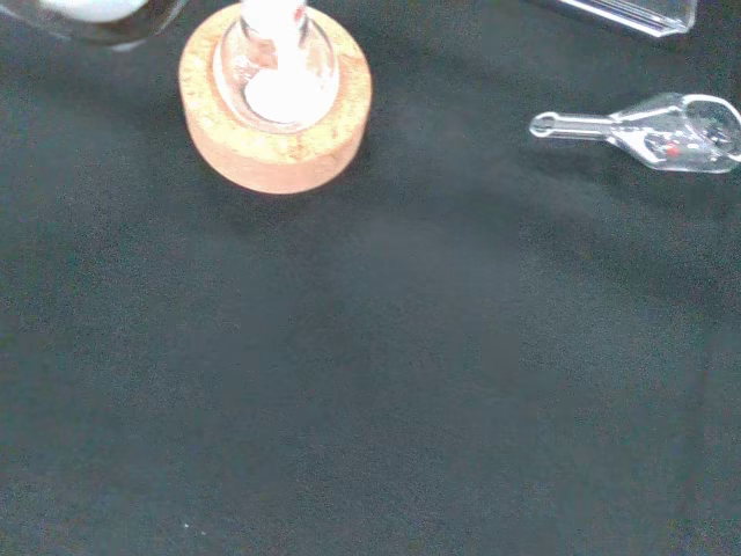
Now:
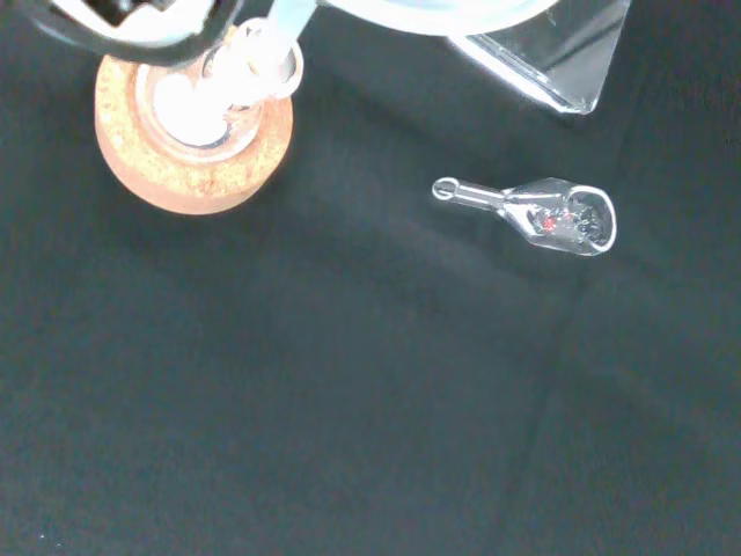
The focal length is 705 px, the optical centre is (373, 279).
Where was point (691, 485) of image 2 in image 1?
out of view
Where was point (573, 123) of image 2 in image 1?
[675, 45]
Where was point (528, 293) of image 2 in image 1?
[663, 224]
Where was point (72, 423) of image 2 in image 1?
[202, 408]
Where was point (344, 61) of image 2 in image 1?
[415, 27]
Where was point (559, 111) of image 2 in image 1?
[656, 36]
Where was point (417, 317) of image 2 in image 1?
[540, 265]
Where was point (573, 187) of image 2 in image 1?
[688, 96]
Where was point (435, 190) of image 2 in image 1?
[533, 128]
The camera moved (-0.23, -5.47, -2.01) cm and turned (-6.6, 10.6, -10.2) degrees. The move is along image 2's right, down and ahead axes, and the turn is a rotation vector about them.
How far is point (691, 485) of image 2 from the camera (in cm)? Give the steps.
In image 1: out of view, so can't triangulate
Depth by eye ≈ 39.9 cm
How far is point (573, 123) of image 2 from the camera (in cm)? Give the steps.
In image 1: (675, 45)
Lens distortion: small
Without the rotation = (675, 45) rotated by (6.6, -10.6, 10.2) degrees = (582, 15)
Disparity in y = 15 - 123 = -108 px
Pixels from centre = 15 - 279 = -264 px
Depth = (focal length * move down - pixels from centre * move ahead) / disparity = (705 * (-5.47) - (-264) * (-2.01)) / (-108) = (-3856.35 - 530.64) / (-108) = -4386.99 / (-108) = 40.6 cm
